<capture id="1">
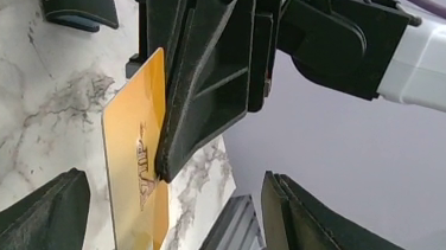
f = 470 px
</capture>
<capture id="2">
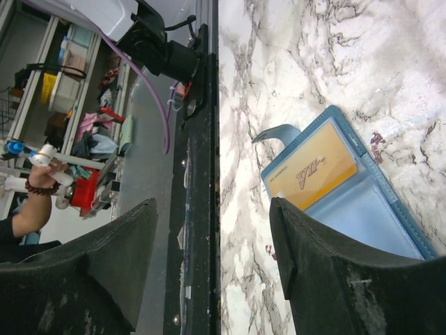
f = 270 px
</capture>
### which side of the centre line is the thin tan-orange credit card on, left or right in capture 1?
left

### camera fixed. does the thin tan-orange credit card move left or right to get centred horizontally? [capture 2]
left

